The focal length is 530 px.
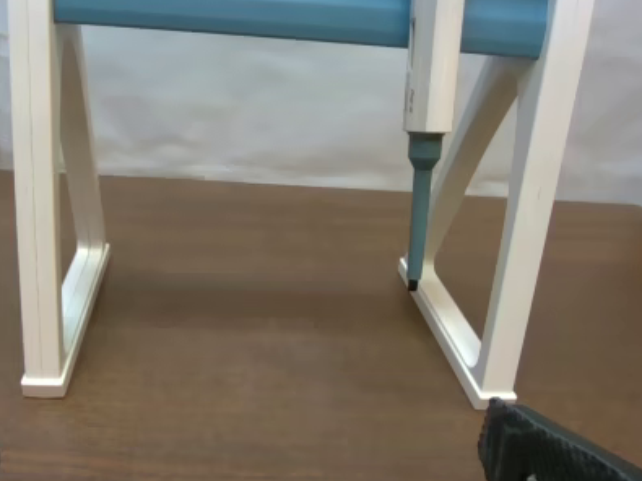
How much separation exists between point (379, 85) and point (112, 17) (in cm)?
39.6

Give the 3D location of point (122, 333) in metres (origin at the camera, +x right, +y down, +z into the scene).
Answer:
(-0.143, 0.068, 0.367)

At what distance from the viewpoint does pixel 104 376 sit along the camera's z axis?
1.083ft

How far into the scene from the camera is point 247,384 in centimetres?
34.9

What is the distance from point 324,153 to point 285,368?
0.330m

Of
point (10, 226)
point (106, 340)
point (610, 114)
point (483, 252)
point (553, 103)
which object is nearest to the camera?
point (553, 103)

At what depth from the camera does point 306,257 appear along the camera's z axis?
19.75 inches

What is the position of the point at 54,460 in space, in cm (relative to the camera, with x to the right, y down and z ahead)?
(-14.5, 12.1, 27.0)

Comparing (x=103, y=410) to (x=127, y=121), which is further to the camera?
(x=127, y=121)

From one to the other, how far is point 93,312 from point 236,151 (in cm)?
29.1

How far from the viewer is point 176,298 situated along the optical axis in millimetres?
414

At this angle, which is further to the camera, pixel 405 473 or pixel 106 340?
pixel 106 340

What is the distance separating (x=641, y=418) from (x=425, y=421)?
0.490 feet

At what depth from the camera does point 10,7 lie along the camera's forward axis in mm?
245

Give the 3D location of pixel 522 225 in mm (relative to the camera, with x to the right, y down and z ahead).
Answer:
(115, -9, 330)

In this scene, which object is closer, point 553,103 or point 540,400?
point 553,103

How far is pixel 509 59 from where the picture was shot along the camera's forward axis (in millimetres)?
324

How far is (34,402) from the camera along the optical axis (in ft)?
0.986

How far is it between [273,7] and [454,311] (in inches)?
10.63

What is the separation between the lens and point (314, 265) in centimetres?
49.3

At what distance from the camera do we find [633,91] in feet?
2.206

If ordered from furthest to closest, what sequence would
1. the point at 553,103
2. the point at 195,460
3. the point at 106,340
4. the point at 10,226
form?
the point at 10,226
the point at 106,340
the point at 553,103
the point at 195,460

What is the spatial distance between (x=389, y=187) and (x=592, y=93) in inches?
9.83
